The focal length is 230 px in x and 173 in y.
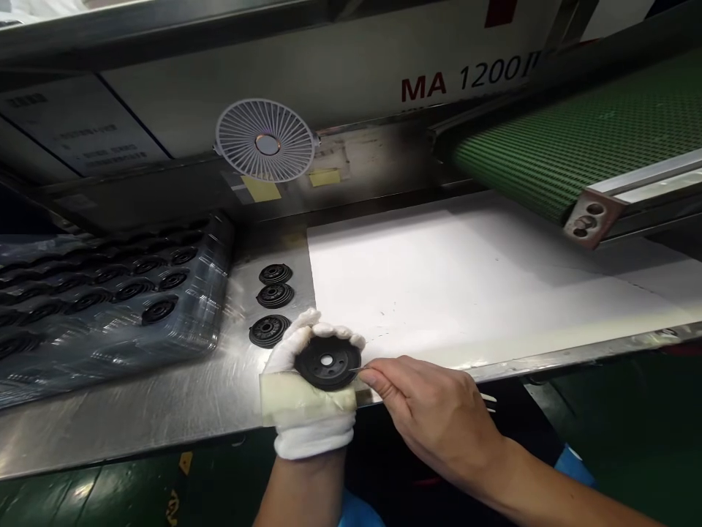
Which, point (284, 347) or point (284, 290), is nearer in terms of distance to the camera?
point (284, 347)

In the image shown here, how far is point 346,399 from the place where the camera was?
0.676 feet

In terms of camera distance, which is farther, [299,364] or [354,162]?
[354,162]

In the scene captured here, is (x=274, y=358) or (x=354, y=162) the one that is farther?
(x=354, y=162)

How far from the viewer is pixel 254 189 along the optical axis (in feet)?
1.806

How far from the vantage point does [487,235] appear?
1.477 feet

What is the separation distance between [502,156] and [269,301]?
17.47 inches

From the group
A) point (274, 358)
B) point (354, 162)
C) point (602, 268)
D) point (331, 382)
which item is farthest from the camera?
point (354, 162)

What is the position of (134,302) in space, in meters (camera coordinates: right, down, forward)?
(-0.347, 0.081, 0.364)

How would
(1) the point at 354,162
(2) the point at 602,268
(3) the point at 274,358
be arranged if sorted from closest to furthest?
(3) the point at 274,358 → (2) the point at 602,268 → (1) the point at 354,162

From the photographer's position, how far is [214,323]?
0.372 meters

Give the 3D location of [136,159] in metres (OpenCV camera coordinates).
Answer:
(-0.480, -0.309, 0.500)

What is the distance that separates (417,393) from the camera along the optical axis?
0.181 m

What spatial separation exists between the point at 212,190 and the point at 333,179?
0.999 ft

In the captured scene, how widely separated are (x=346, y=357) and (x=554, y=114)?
1.600 ft

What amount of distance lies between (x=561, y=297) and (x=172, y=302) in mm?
572

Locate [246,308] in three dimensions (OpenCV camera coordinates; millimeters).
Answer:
(-222, 124, 485)

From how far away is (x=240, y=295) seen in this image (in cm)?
49.1

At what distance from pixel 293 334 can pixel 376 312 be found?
16.2 centimetres

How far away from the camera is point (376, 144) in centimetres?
51.5

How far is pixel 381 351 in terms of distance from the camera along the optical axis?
0.304 meters

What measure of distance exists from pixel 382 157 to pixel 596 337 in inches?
22.96

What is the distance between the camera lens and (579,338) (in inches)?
11.25
